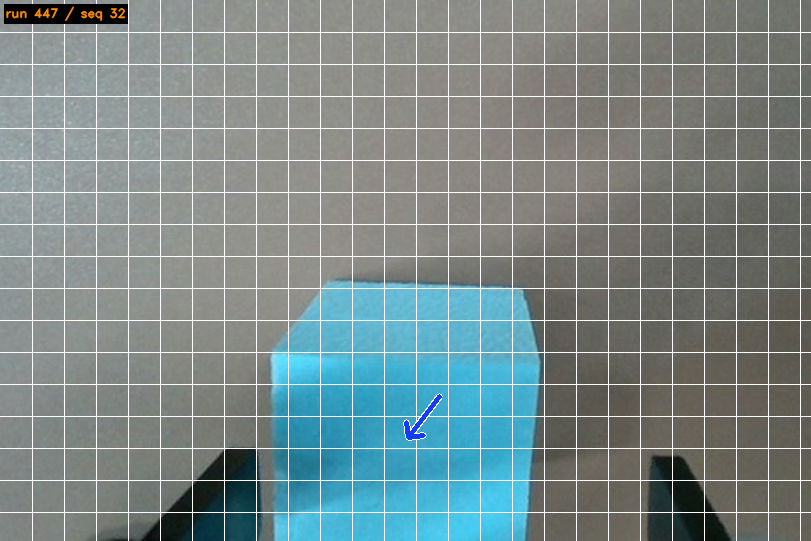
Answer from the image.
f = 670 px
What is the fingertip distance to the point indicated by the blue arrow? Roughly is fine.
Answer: about 28 millimetres
